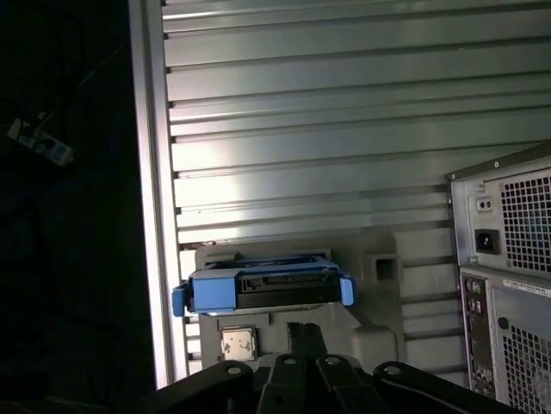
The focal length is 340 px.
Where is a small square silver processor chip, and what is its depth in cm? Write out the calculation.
Pixel: (238, 341)
Opposite edges: (221, 344), (255, 344)
Apparent size = 255 − 221 = 34 px
Physical size ≈ 3.4 cm
Depth = focal length × physical size ÷ apparent size = 340 × 3.4 ÷ 34 = 34.0 cm
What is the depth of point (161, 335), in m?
0.367
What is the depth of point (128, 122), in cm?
121.8
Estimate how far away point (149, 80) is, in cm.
38.3
